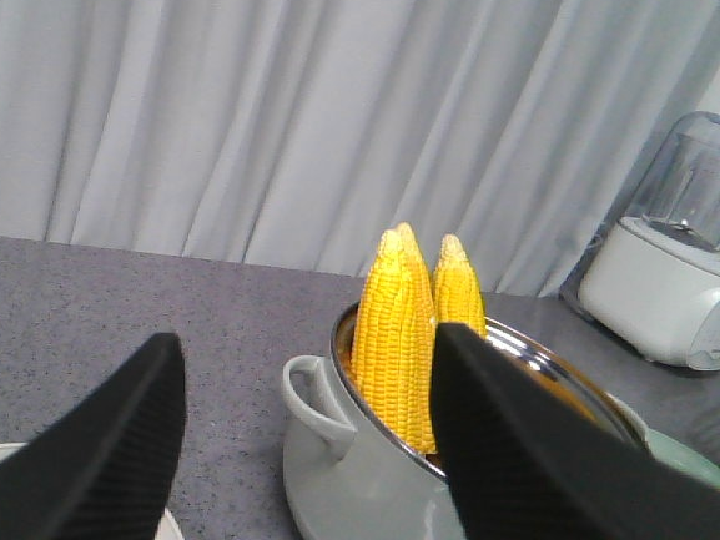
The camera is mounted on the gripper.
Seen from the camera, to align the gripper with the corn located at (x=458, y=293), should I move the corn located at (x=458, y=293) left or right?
Left
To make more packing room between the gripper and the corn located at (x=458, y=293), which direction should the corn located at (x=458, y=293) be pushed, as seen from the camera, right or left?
Right
